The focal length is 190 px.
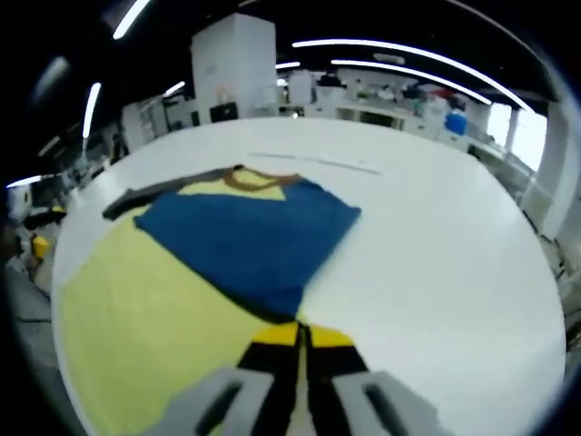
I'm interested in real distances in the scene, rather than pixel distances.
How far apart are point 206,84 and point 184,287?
10.690 feet

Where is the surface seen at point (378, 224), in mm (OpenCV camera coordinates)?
(88, -11, 200)

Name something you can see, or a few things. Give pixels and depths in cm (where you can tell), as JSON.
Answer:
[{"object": "garment", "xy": [135, 308]}, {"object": "blue sleeve", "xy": [255, 236], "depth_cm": 18.5}]

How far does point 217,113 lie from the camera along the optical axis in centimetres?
208.8

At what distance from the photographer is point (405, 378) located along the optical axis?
0.273 feet

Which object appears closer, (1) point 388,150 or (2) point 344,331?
(2) point 344,331

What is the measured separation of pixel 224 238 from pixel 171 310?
0.09 m

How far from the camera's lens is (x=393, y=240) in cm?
18.0

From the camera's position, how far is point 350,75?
4.48 m

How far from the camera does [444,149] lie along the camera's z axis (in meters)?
0.53

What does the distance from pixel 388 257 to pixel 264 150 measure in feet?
1.25

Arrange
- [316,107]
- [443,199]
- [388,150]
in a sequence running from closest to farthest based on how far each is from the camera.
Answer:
1. [443,199]
2. [388,150]
3. [316,107]

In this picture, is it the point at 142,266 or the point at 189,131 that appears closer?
the point at 142,266

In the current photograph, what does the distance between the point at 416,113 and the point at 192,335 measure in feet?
20.02

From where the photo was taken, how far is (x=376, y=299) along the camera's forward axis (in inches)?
5.23

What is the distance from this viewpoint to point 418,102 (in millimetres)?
3609

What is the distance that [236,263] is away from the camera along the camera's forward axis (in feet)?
0.53

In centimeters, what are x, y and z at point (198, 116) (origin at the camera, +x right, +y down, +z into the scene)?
(-174.6, -205.0, 249.4)
